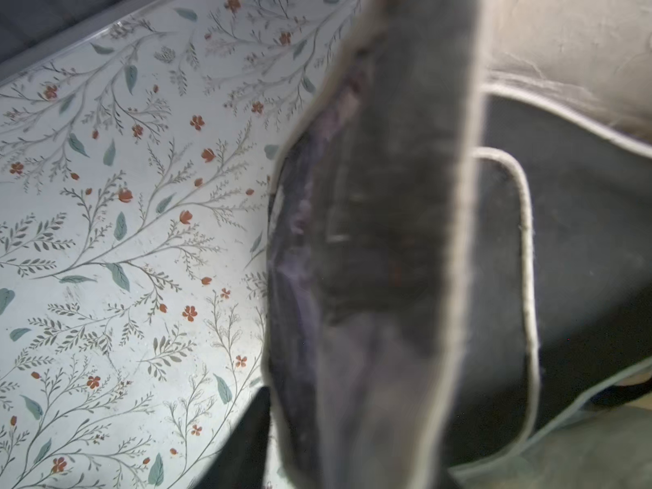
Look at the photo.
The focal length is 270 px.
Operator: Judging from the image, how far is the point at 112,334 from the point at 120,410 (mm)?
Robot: 81 millimetres
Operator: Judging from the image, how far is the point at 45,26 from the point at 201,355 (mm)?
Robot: 412 millimetres
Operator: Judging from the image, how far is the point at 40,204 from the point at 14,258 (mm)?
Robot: 64 millimetres
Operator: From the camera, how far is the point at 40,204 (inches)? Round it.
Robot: 12 inches
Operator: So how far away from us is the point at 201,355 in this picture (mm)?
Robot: 317 millimetres
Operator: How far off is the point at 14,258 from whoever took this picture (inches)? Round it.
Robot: 12 inches
